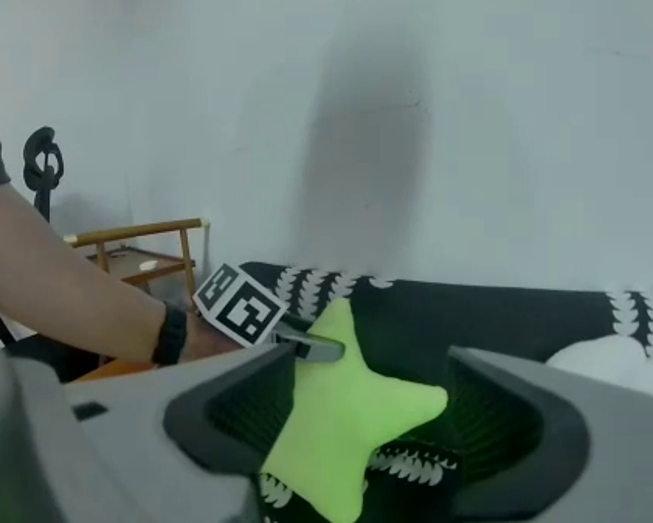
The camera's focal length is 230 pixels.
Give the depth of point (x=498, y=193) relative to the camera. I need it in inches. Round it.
11 inches
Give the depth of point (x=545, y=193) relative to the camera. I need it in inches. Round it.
9 inches
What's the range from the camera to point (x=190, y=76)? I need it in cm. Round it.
60 centimeters
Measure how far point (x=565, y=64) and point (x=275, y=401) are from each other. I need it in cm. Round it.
47 centimeters
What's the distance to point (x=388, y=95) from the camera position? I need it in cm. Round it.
32 centimeters
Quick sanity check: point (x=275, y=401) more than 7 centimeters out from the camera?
Yes
